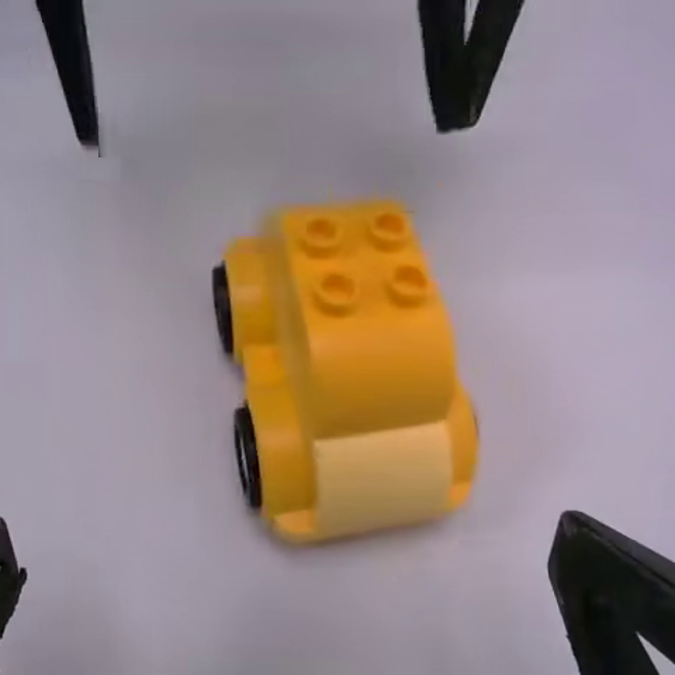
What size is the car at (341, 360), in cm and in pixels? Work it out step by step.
Actual size ≈ 8.3 cm
Edge pixels: (313, 205), (372, 531)
Apparent size = √((372 − 313)² + (531 − 205)²) = 331 px
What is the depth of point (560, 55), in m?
0.294
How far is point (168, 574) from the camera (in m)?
0.143
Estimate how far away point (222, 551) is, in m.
0.147
